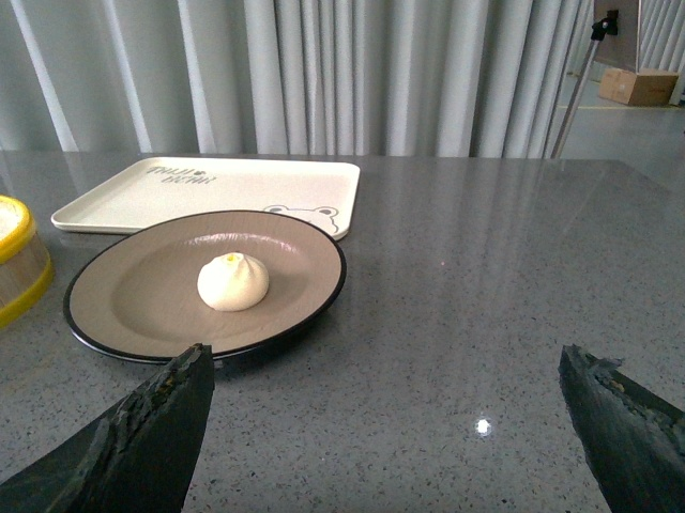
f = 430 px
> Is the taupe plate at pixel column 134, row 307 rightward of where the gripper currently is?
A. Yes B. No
B
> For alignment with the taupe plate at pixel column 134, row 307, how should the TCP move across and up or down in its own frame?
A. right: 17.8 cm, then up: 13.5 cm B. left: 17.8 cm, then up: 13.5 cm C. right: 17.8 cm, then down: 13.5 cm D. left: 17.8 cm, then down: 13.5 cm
D
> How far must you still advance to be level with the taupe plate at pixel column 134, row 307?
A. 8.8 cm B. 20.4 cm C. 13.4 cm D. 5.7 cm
B
